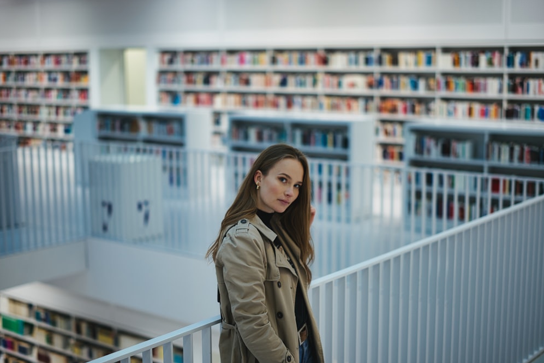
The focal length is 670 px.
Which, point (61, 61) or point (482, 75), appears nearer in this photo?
point (482, 75)

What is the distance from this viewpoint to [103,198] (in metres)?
7.27

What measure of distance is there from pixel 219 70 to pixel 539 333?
8471mm

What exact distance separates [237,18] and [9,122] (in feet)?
22.6

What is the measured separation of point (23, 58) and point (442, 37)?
9.40 meters

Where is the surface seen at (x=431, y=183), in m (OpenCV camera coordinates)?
(1.83, 0.03, 7.68)

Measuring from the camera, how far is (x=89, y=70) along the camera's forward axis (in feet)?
43.1

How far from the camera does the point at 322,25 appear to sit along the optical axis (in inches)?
391

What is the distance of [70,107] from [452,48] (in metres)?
8.12

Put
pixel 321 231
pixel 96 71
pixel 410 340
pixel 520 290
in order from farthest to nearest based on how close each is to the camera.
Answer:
pixel 96 71 → pixel 321 231 → pixel 520 290 → pixel 410 340

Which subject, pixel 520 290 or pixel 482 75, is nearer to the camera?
pixel 520 290

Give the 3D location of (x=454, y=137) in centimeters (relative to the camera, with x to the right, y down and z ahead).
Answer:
(209, -50, 771)

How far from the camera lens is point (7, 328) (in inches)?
365

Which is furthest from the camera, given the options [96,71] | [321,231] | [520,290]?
[96,71]

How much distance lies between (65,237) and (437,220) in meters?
4.03

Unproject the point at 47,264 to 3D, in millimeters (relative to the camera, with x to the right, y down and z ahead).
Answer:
(-2397, 884, 7105)

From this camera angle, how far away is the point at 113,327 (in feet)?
28.0

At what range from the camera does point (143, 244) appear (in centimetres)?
708

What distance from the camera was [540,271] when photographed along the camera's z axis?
398cm

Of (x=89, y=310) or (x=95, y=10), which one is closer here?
(x=89, y=310)

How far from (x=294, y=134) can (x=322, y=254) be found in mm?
2915

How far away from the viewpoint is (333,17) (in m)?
9.78

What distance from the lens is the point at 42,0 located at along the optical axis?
13550 mm
